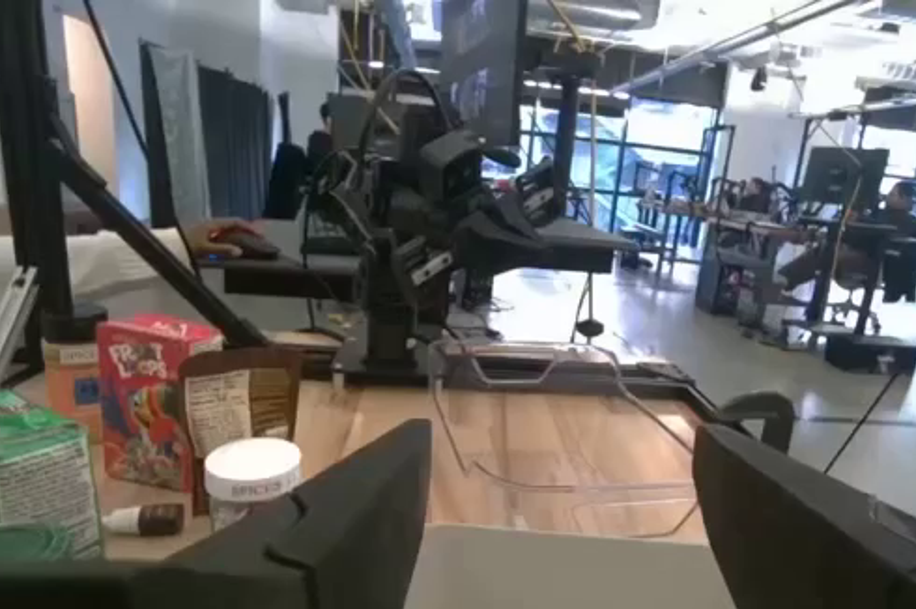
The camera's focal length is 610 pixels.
(1) Which side of the green-lidded jar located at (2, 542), right or left, should a spoon go if it must sit between the green-lidded jar and the white round cap located at (251, 467) in the picture?
Solution: Right
(2) Suppose the green-lidded jar and the white round cap located at (251, 467) trade spots. Would the green-lidded jar then be the one farther left in the image?
Solution: No
